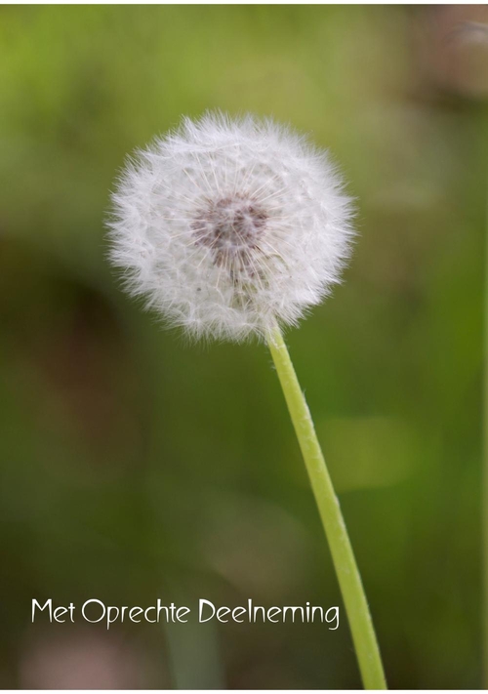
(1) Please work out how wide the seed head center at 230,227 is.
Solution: The seed head center at 230,227 measures 0.5 in across.
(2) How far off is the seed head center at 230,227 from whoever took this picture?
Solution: Relative to the camera, the seed head center at 230,227 sits at a depth of 7.3 in.
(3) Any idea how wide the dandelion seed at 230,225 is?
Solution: The dandelion seed at 230,225 is approximately 1.7 in in width.
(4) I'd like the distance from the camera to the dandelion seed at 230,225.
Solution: The range from the camera to the dandelion seed at 230,225 is 7.3 in.
